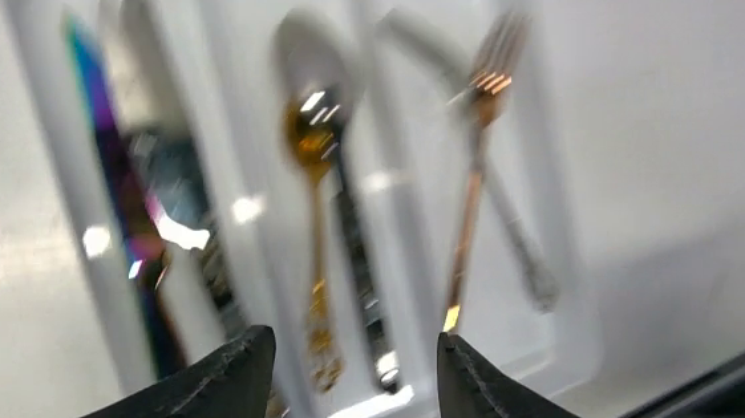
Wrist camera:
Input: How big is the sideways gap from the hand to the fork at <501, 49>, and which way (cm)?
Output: 7.9cm right
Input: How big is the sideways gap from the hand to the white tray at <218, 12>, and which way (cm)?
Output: 7.3cm left
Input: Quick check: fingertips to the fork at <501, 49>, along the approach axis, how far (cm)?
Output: 21.8cm
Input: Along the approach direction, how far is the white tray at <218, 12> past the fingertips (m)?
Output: 0.185m
